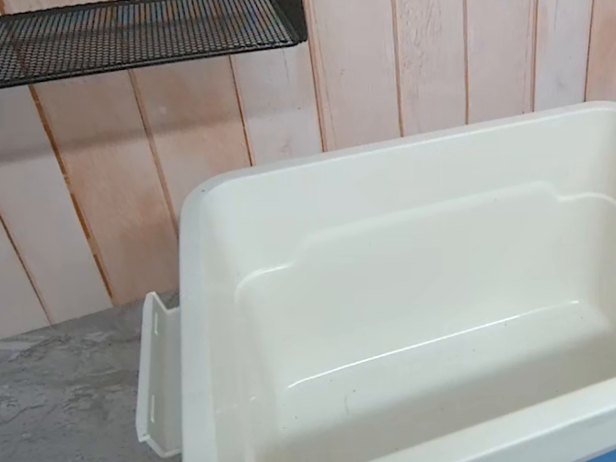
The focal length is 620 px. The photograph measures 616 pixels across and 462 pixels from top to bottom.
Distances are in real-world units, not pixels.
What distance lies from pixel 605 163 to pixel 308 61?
10.27 inches

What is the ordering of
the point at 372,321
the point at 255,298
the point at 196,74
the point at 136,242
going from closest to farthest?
the point at 255,298 → the point at 372,321 → the point at 196,74 → the point at 136,242

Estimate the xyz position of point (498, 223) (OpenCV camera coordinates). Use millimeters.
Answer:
(148, -5, 458)

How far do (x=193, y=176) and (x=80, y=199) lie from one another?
86 mm

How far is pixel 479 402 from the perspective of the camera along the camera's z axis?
452 mm

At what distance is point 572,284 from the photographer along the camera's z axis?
0.495 m

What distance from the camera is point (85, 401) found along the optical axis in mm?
533

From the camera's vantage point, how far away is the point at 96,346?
0.576 metres

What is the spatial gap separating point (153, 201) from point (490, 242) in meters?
0.288

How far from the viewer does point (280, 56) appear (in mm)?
531

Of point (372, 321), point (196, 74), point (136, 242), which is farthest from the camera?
point (136, 242)

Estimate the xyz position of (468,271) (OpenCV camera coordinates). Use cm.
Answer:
(12.8, 3.1, 47.6)

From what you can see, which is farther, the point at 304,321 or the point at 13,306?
the point at 13,306

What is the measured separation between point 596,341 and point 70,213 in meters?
0.439

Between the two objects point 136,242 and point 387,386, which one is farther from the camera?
point 136,242

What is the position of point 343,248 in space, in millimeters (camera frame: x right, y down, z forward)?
(29, 11, 448)

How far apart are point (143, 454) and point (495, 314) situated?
27.8cm

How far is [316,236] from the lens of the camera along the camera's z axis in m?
0.440

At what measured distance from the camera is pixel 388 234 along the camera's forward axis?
0.449 m

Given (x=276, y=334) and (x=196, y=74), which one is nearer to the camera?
(x=276, y=334)

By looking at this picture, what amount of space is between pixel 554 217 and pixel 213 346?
0.288 m

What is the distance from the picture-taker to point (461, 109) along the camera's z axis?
1.940 ft

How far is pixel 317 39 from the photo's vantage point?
0.530 metres
